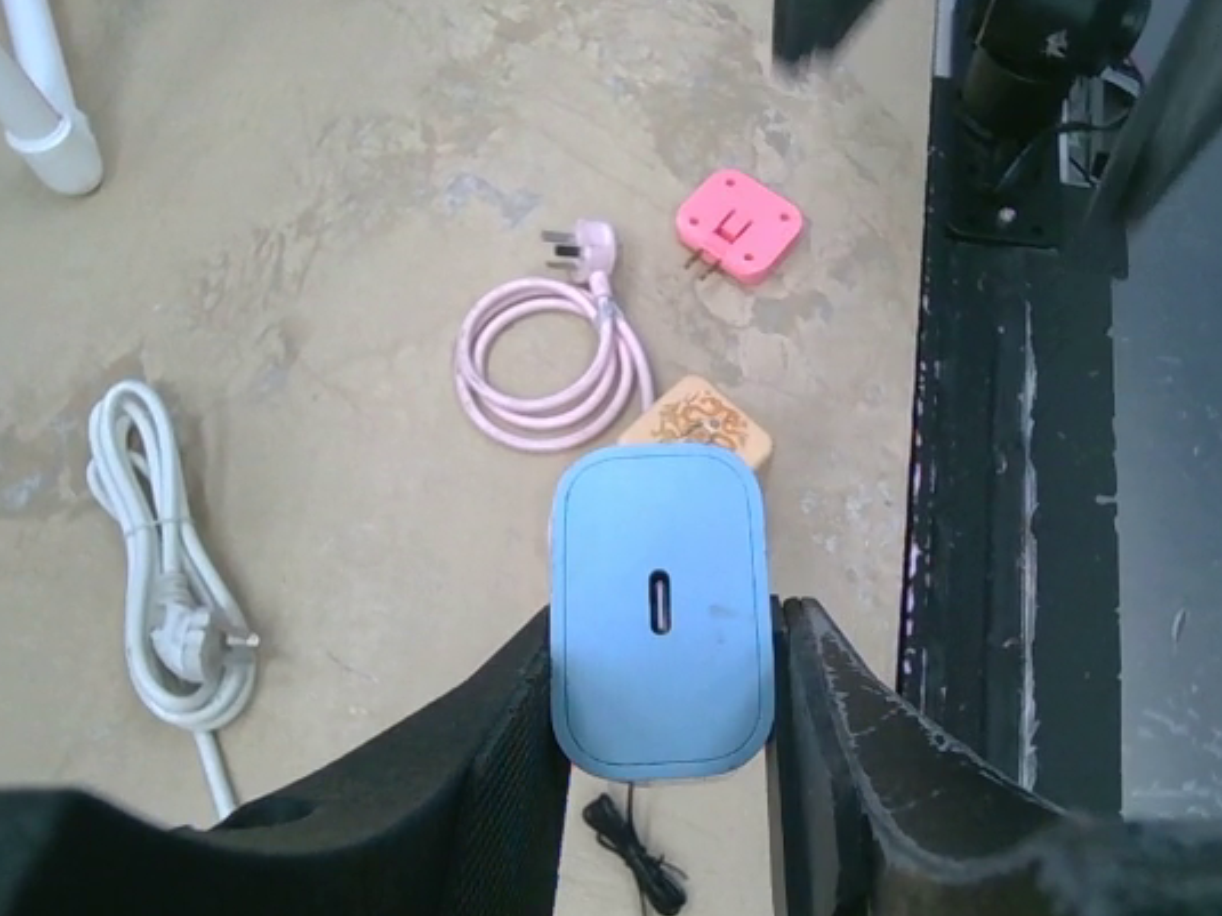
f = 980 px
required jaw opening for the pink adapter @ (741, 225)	6.5 cm
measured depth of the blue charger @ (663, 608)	12.3 cm
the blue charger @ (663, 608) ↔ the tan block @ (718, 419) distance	32.8 cm
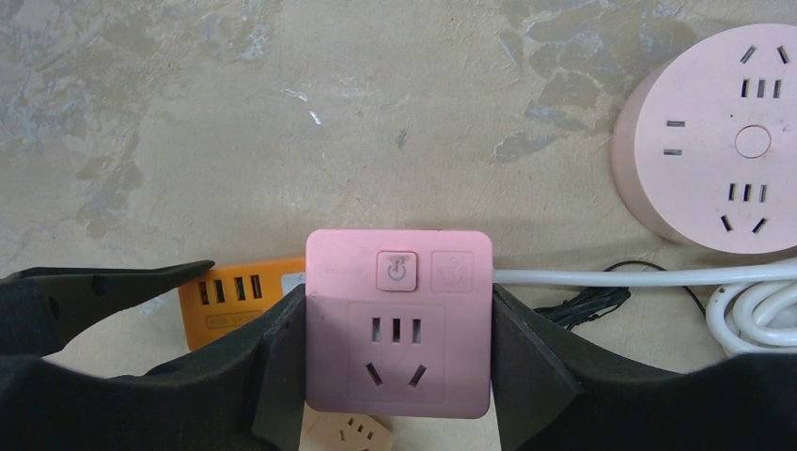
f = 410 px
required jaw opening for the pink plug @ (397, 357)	5.7 cm
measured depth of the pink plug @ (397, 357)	12.2 cm
